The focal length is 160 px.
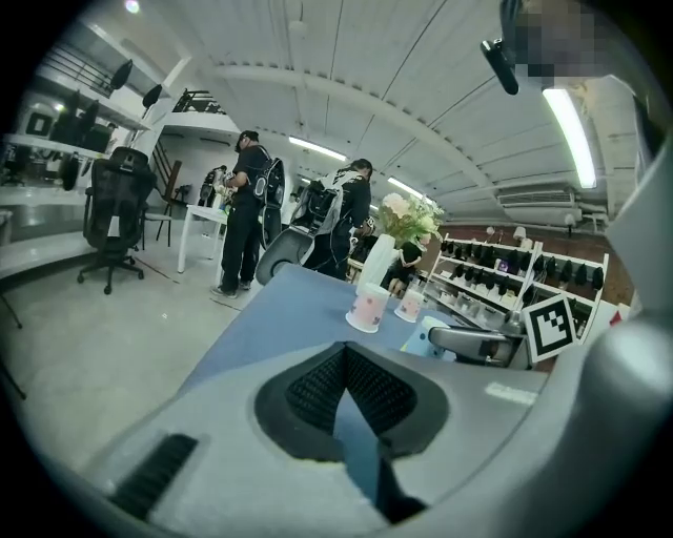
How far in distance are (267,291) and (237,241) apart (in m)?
1.325

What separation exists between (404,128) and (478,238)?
288.9 cm

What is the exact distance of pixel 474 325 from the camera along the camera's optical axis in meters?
2.000

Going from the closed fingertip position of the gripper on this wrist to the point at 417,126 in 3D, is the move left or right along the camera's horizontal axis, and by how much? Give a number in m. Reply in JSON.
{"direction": "right", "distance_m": 1.045}

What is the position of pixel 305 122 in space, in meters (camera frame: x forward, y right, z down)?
(2.422, -0.705, -2.785)

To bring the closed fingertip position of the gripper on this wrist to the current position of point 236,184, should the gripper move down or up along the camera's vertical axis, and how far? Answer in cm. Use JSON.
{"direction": "up", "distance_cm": 75.7}

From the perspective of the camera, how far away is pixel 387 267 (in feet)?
1.584

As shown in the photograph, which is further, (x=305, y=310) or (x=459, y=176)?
(x=459, y=176)

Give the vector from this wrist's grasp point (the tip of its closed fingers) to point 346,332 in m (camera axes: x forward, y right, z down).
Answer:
(0.157, 0.000, 0.065)

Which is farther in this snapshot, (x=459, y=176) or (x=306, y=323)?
(x=459, y=176)

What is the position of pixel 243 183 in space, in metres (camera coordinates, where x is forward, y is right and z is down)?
(1.149, -0.845, -0.709)

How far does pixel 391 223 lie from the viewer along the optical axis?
1.526 feet

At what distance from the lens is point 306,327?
23.9 cm

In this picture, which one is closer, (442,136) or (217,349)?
(217,349)

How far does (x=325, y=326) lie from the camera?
264 millimetres

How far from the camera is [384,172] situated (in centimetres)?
358.3

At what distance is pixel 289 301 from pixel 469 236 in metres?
4.381

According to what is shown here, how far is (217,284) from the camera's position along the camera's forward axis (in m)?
1.480

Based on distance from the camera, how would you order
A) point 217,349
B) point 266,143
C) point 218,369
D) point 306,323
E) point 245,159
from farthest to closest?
point 266,143, point 245,159, point 306,323, point 217,349, point 218,369

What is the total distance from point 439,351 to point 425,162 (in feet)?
11.223

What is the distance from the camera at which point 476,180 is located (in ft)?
6.409

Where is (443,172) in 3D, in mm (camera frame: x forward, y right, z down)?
(2525, 1971, -1810)

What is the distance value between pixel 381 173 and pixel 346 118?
184.1 centimetres

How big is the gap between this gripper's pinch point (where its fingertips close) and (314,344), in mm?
122

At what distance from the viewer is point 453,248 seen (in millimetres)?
2922

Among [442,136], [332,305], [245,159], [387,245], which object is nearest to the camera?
[332,305]

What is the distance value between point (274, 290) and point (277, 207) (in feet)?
4.593
